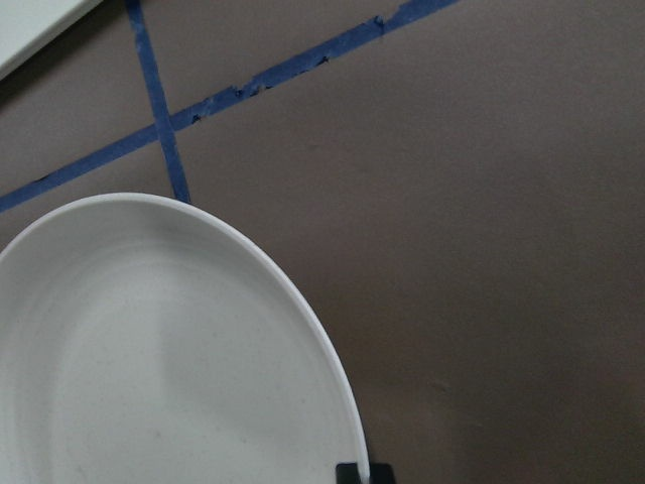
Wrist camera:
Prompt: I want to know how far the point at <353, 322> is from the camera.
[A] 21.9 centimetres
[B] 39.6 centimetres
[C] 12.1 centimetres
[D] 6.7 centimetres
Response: [A]

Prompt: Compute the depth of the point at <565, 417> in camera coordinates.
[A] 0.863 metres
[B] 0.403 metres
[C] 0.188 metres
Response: [C]

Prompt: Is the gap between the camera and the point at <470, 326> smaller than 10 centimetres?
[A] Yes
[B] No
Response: [B]

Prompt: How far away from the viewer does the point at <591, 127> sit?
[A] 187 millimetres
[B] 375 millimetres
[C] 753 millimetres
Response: [A]

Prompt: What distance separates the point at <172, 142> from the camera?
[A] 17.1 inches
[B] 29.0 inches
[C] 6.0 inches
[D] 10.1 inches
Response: [D]

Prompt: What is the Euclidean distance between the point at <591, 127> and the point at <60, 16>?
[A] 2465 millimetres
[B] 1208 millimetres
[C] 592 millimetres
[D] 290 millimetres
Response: [D]

